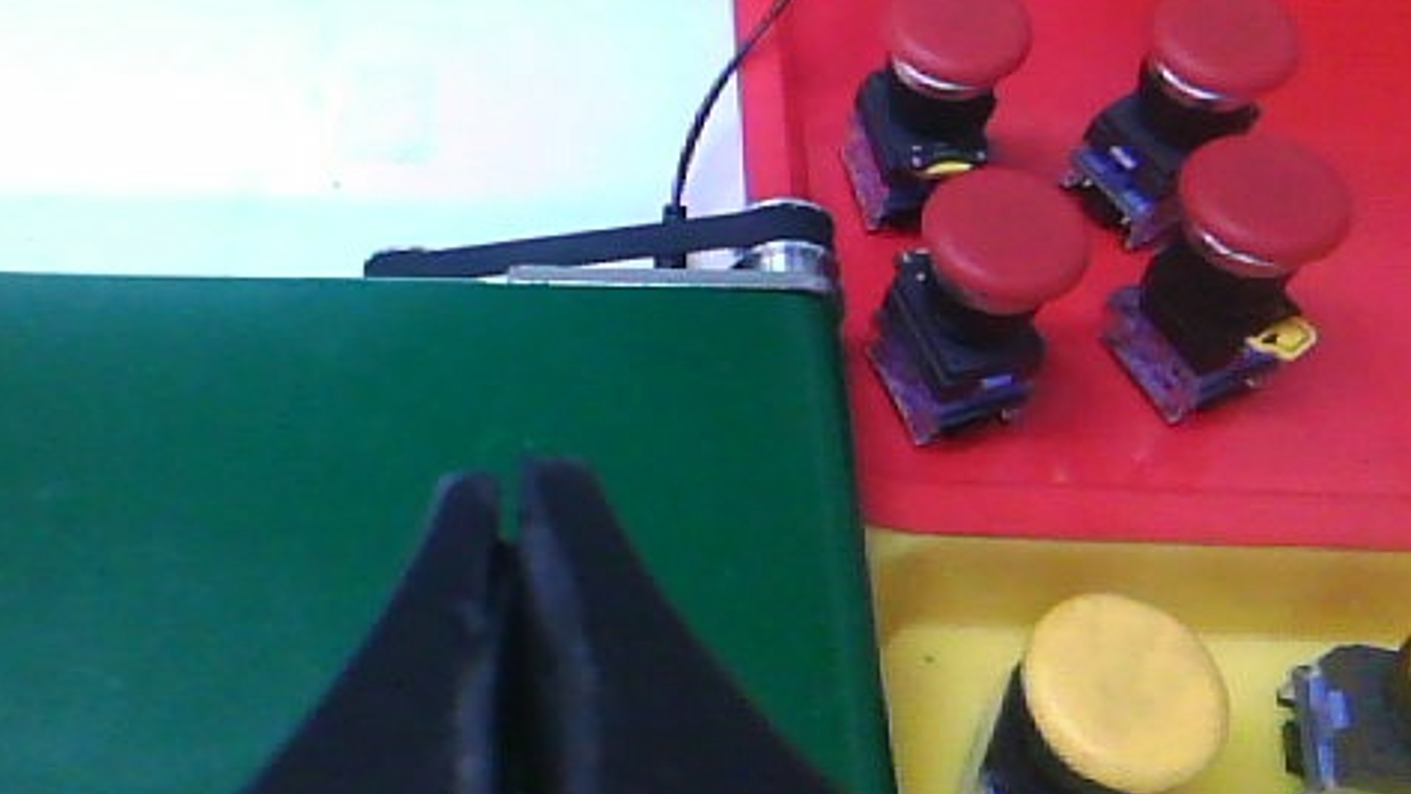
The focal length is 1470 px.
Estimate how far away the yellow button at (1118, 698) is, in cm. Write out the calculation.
True size ~ 3.5 cm
Edge pixels: (1061, 756), (1185, 631)
Apparent size = sqrt((1185 - 1061)**2 + (756 - 631)**2) = 176 px
Distance = focal length * true size / apparent size = 1470 * 3.5 / 176 = 29.2 cm
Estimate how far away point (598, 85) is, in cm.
47.3
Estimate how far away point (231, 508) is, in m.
0.310
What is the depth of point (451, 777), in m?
0.072
